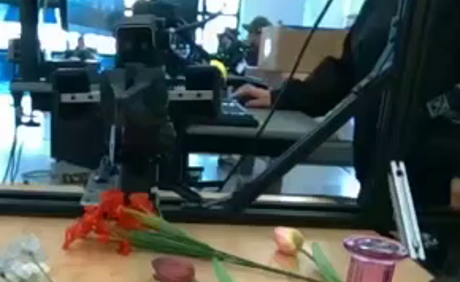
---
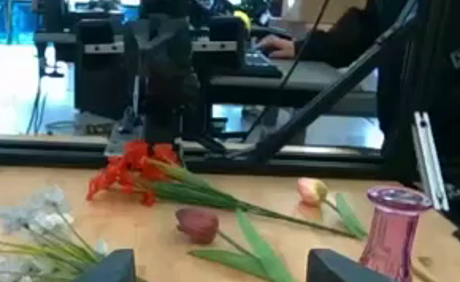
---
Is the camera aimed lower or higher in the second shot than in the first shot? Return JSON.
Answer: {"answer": "lower"}
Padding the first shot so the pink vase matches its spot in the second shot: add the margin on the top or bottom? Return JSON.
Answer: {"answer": "bottom"}
